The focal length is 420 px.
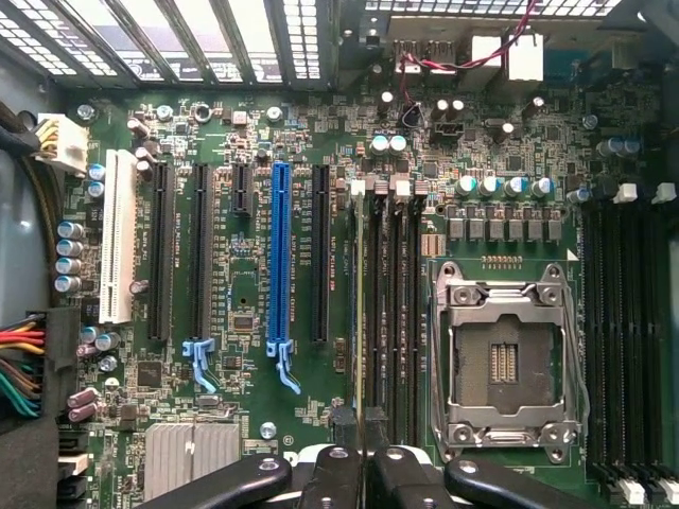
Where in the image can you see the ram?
[361, 317]

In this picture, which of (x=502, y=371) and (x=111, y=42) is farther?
(x=502, y=371)

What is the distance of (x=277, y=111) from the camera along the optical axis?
0.22 metres

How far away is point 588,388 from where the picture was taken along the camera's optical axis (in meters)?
0.22

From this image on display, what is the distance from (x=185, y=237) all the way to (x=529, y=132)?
193 millimetres

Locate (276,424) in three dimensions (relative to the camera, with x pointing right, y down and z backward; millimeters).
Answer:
(-32, 85, -214)

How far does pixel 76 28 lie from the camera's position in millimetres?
172

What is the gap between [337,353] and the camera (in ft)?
0.71

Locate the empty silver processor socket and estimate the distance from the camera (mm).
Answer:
(508, 356), 216 mm

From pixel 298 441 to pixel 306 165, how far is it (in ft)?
0.47

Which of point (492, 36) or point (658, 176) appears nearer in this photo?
point (492, 36)

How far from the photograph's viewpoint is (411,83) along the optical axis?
22.0cm

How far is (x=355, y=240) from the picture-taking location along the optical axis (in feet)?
0.71

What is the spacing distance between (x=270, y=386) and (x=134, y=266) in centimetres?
9.4

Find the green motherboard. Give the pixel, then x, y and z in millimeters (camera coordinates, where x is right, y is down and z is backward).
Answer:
(318, 138), at (-11, -65, -223)

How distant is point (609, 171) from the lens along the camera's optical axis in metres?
0.23

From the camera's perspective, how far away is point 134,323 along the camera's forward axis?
8.49 inches

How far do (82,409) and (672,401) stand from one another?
11.88 inches

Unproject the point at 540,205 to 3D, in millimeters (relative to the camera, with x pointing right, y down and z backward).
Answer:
(108, -29, -223)
